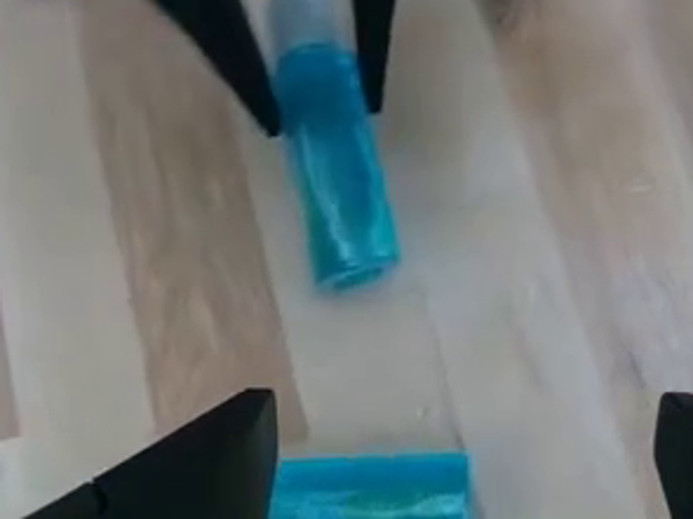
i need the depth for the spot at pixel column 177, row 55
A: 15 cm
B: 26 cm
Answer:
B
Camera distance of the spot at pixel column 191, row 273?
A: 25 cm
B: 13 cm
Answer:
A
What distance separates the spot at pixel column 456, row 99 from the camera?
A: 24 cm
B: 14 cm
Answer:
A
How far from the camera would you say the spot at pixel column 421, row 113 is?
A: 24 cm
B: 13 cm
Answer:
A
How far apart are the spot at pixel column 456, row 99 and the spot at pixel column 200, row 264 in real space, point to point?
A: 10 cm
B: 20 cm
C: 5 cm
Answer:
A
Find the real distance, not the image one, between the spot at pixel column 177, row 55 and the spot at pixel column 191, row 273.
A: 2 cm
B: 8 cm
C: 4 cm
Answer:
B
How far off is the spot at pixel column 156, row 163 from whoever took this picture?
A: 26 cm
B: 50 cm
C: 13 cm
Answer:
A
